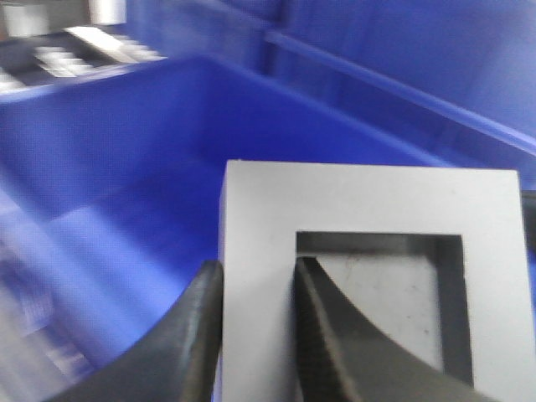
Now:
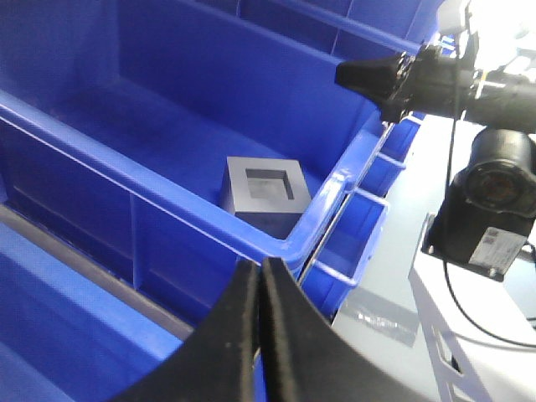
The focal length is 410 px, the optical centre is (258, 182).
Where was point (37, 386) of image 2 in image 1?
out of view
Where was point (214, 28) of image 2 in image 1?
[306, 120]
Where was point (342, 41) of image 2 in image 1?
[454, 133]
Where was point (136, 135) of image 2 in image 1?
[207, 232]
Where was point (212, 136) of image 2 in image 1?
hidden
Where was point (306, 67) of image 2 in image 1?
hidden
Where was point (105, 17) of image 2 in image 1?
[187, 98]
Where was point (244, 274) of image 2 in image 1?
on the gripper
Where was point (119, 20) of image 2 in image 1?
[200, 100]
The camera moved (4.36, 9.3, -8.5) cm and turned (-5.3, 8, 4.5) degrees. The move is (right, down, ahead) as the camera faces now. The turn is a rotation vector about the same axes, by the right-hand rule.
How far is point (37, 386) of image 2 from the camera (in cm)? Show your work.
Match in image 1: out of view, so can't triangulate
Estimated depth ≈ 33.9 cm
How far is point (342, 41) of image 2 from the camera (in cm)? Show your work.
Match in image 1: (454, 133)
Lens distortion: small
Corrected for the turn = (454, 133) rotated by (5.3, -8, -4.5) degrees = (385, 85)
Disparity in y = 85 - 41 = 44 px
Pixels from centre = 85 - 182 = -97 px
Depth = (focal length · move down - pixels from centre · move ahead) / disparity = (410 · 9.3 - (-97) · (-8.5)) / 44 = (3813 - 824.5) / 44 = 2988.5 / 44 = 67.9 cm
